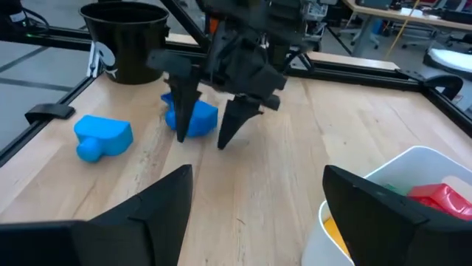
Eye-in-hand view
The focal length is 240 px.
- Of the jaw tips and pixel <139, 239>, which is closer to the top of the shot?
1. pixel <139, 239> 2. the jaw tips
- 2
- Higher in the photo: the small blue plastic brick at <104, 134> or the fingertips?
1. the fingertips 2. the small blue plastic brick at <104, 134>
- 2
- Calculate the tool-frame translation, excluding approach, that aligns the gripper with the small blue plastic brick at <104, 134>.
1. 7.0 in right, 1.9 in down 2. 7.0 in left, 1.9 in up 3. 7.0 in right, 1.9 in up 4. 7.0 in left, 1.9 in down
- 4
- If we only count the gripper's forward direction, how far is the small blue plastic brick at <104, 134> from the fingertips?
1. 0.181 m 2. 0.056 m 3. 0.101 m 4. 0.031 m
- 1
